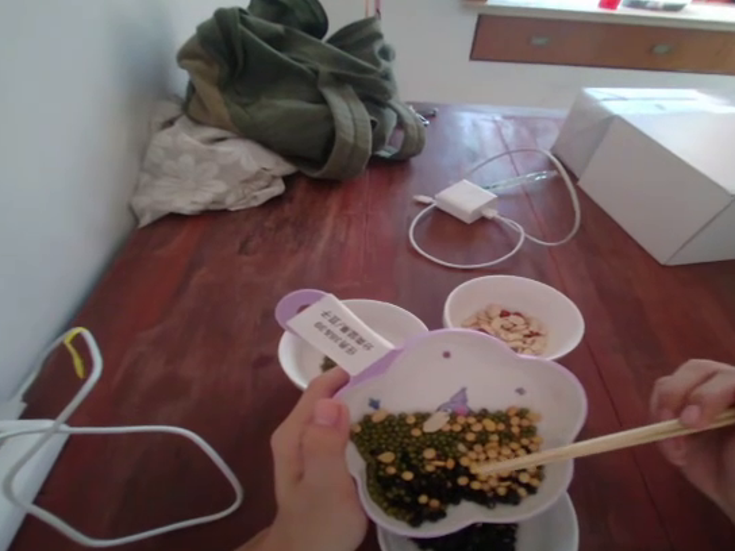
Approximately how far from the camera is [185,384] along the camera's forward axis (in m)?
0.363

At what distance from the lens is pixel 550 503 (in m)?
0.217

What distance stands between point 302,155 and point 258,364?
384 mm

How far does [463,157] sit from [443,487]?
61.1 centimetres

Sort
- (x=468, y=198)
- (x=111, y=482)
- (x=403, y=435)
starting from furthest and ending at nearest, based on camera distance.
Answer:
(x=468, y=198), (x=111, y=482), (x=403, y=435)

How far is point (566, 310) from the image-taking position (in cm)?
36.2

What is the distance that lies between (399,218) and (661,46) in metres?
1.818

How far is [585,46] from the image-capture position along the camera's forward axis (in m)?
1.612

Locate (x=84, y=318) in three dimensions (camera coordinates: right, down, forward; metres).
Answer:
(-0.263, 0.056, 0.425)

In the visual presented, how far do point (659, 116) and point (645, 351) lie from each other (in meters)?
0.398

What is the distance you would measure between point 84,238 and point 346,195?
0.300 meters

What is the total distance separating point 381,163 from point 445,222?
0.193m

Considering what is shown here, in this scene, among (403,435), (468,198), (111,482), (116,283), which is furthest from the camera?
(468,198)

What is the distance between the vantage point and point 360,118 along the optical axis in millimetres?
571

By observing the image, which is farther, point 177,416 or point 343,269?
point 343,269

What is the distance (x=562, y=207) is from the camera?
58.2 cm

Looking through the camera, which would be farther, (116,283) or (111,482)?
(116,283)

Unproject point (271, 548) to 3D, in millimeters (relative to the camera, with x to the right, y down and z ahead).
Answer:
(-50, 189, 214)

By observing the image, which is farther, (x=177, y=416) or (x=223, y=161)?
(x=223, y=161)

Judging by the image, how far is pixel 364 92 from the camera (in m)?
0.639

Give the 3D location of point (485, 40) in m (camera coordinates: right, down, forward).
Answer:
(0.433, -1.114, 1.592)

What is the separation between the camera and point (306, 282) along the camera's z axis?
46.2cm

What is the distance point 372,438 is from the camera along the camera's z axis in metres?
0.244
